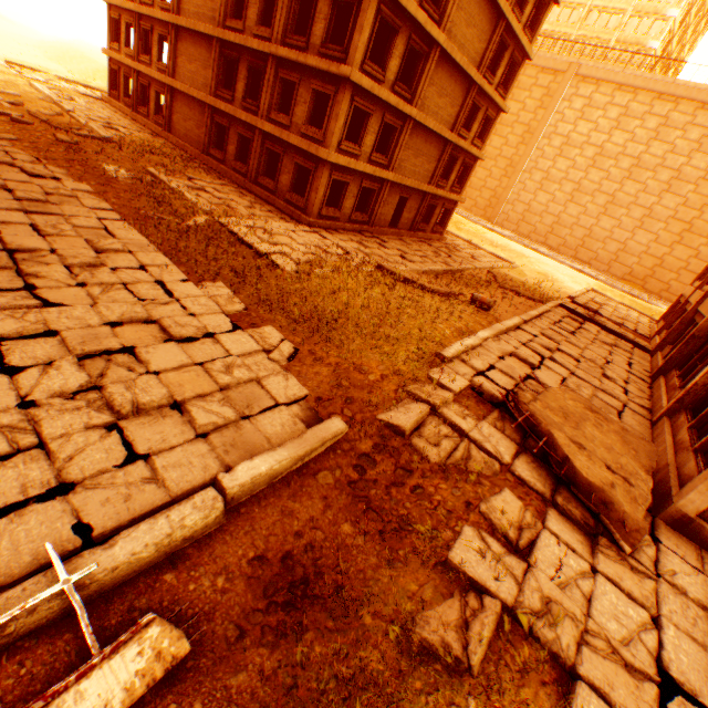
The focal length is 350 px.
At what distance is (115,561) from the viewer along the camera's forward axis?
3715mm

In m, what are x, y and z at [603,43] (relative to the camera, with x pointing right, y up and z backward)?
(32.11, 39.94, -45.56)

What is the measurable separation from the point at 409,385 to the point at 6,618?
6.58 metres

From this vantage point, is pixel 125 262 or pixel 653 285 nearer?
pixel 125 262

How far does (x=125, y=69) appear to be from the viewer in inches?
1035

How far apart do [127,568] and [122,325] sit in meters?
4.89

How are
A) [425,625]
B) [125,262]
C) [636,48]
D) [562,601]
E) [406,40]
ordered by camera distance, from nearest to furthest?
1. [425,625]
2. [562,601]
3. [125,262]
4. [406,40]
5. [636,48]

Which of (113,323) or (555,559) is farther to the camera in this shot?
(113,323)

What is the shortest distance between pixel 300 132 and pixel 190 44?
36.9 feet

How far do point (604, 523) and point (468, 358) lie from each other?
15.3 ft

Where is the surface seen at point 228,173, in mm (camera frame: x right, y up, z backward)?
(-7282, 10490, -20531)

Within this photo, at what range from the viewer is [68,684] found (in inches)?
116

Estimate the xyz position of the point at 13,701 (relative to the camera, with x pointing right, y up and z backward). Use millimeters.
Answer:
(-2802, -2866, -2916)

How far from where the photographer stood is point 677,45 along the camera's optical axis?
48.2 meters

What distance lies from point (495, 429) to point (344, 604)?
4.56m

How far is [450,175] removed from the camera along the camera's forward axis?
24.8m

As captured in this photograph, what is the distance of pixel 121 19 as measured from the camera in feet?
82.8

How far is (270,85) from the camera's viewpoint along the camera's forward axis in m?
17.5

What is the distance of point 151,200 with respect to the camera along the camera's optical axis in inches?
527

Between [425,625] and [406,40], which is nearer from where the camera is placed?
[425,625]

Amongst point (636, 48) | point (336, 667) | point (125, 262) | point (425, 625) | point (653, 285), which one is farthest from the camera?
point (636, 48)

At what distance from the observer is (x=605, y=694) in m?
3.71

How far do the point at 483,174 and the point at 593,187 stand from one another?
44.5ft
